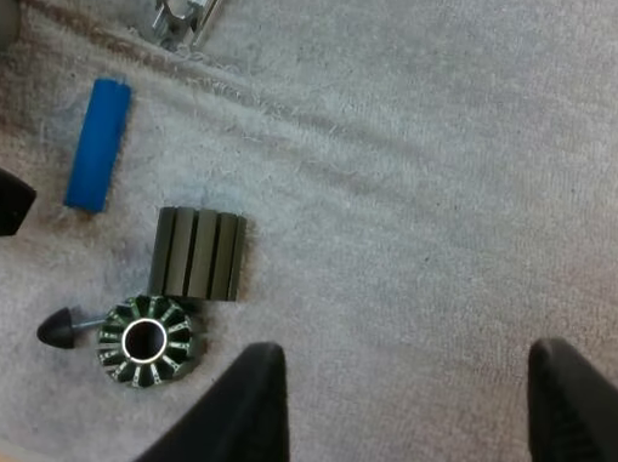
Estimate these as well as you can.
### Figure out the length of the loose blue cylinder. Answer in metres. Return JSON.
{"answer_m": 0.066}

